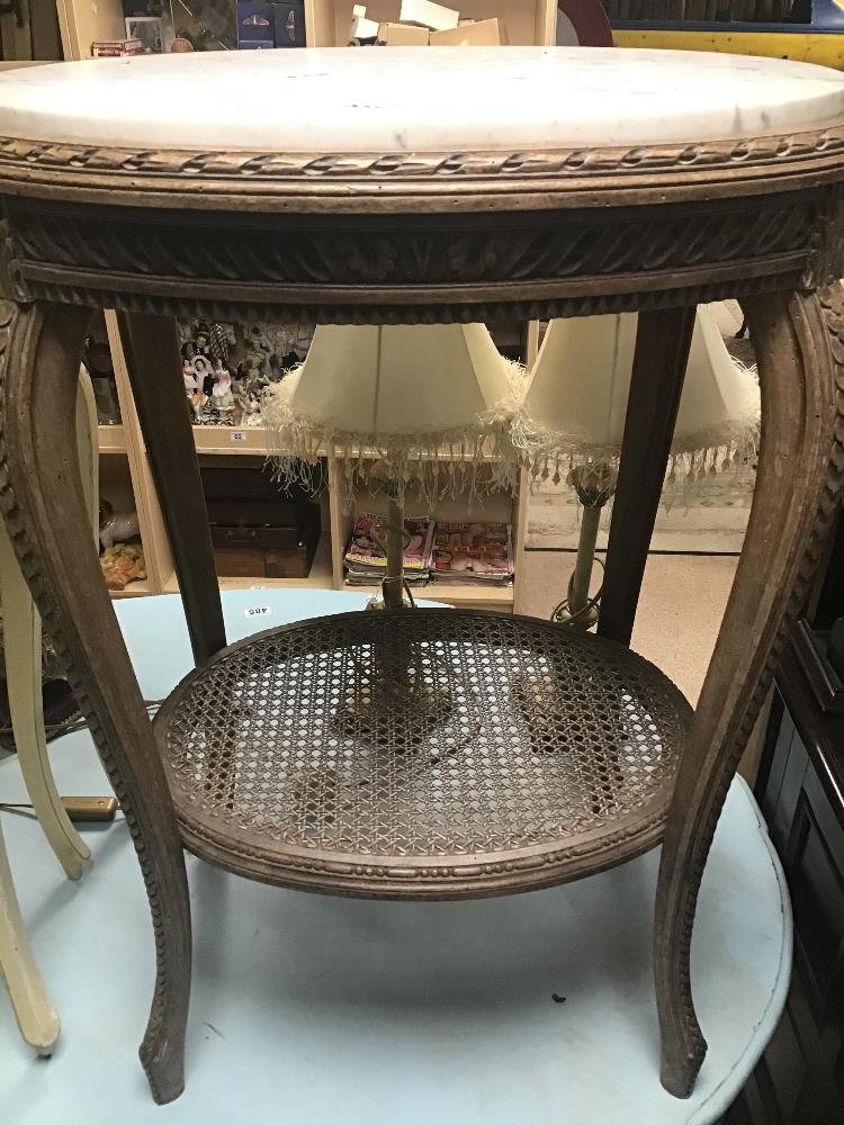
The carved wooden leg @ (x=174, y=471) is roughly 0.05 metres across.
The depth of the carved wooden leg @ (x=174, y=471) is 1.45 metres.
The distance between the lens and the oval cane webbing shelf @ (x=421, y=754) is 1.37 metres.
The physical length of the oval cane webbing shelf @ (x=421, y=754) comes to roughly 0.52 metres.
